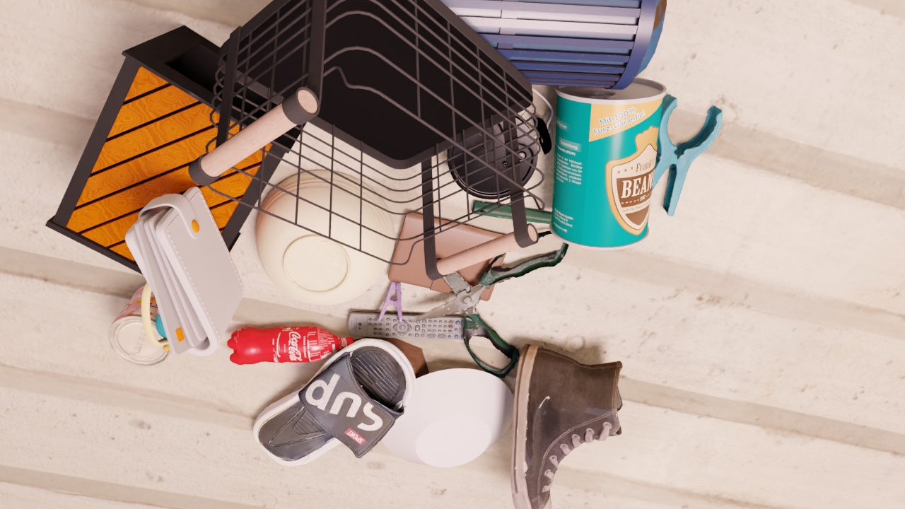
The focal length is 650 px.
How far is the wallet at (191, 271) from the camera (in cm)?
50.5
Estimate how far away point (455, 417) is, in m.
0.783
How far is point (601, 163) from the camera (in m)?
0.582
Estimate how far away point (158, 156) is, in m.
0.527
